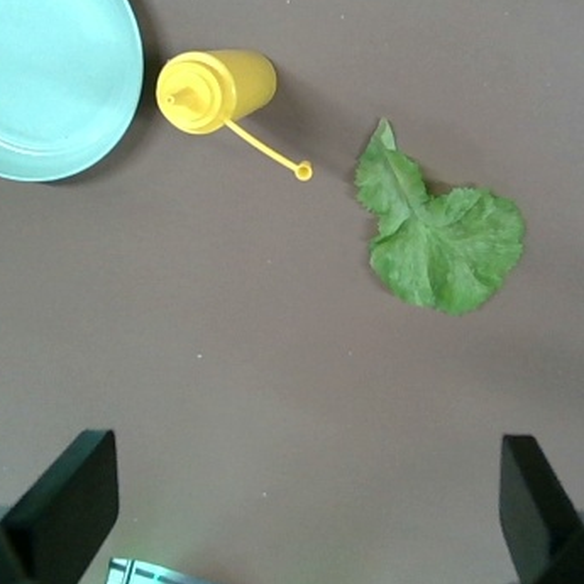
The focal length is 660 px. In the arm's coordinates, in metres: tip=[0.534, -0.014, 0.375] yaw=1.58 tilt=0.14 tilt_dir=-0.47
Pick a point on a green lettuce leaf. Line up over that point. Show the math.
Green lettuce leaf: pixel (442, 234)
Going straight down, the gripper lands at: (369, 175)
Offset right in the image ≈ 0.059 m
Offset up in the image ≈ -0.048 m
Image right, in the arm's axes = (cos(yaw), sin(yaw)) = (cos(1.58), sin(1.58)) = (-0.009, 1.000)
Image up, in the arm's axes = (-sin(yaw), cos(yaw)) = (-1.000, -0.009)
Move = offset right · image right + offset up · image up = 0.059 · (-0.009, 1.000) + (-0.048) · (-1.000, -0.009) = (0.047, 0.059) m
Target = tip + move = (0.534, -0.014) + (0.047, 0.059) = (0.581, 0.045) m
Distance to move = √(0.047² + 0.059²) = 0.075 m
Lined up already (within 0.02 m)? 0.075 ≥ 0.02, so no
